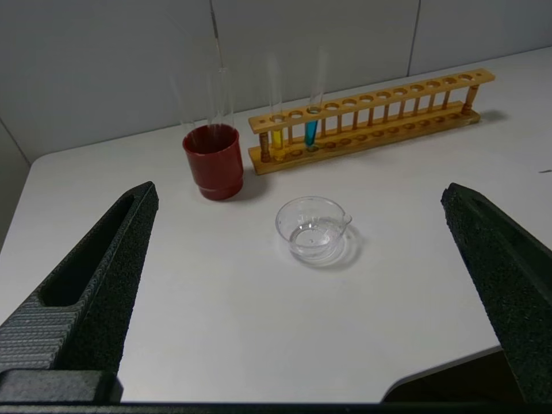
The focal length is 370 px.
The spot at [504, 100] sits 26.3 in from the camera.
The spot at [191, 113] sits 28.4 in from the camera.
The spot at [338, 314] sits 15.9 in from the camera.
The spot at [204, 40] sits 25.4 in from the camera.
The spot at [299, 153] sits 23.4 in from the camera.
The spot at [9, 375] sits 2.4 in from the camera.
